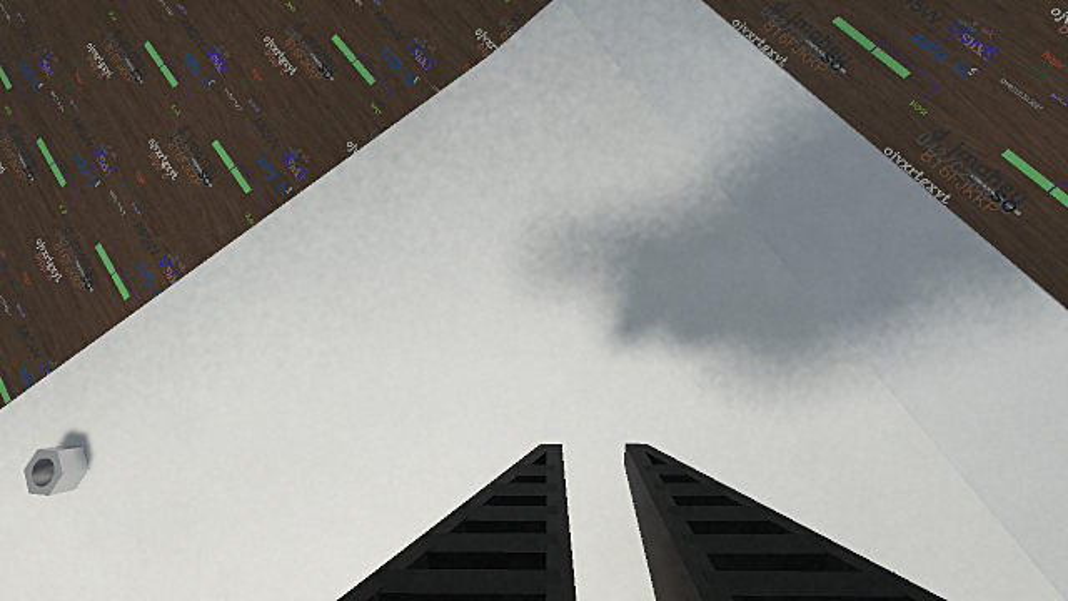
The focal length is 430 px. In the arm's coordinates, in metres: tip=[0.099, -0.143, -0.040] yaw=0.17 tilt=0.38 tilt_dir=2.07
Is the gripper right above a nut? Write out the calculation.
Nut: pixel (65, 469)
Spot straight below the gripper: (596, 428)
Offset right in the picture ≈ -0.197 m
Offset up in the picture ≈ -0.017 m
Picture right, in the arm's axes = (cos(yaw), sin(yaw)) = (cos(0.17), sin(0.17)) = (0.986, 0.169)
Picture up, in the arm's axes = (-sin(yaw), cos(yaw)) = (-0.169, 0.986)
Move = offset right × picture right + offset up × picture up = -0.197 × (0.986, 0.169) + (-0.017) × (-0.169, 0.986) = (-0.191, -0.050) m
Goal = tip + move = (0.099, -0.143) + (-0.191, -0.050) = (-0.092, -0.193) m
Length of the move = √((-0.191)² + (-0.050)²) = 0.197 m
Lined up (within 0.02 m)? 0.197 ≥ 0.02, so no
